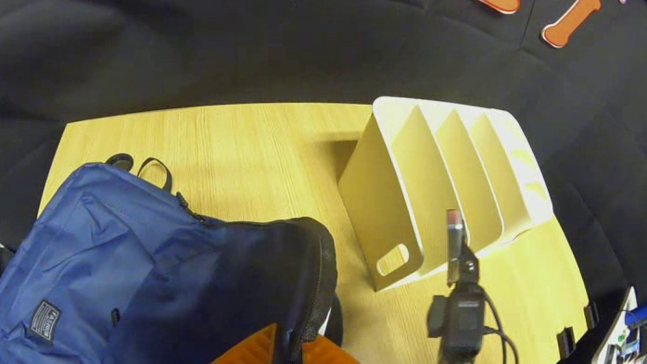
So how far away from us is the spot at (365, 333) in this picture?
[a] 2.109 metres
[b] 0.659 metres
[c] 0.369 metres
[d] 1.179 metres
[c] 0.369 metres
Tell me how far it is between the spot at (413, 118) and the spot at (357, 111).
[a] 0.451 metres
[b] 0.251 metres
[b] 0.251 metres
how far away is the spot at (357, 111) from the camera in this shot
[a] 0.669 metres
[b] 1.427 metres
[a] 0.669 metres
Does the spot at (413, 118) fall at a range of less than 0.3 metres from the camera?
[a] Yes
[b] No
[b] No
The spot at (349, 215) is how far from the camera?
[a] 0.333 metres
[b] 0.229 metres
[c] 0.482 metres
[c] 0.482 metres
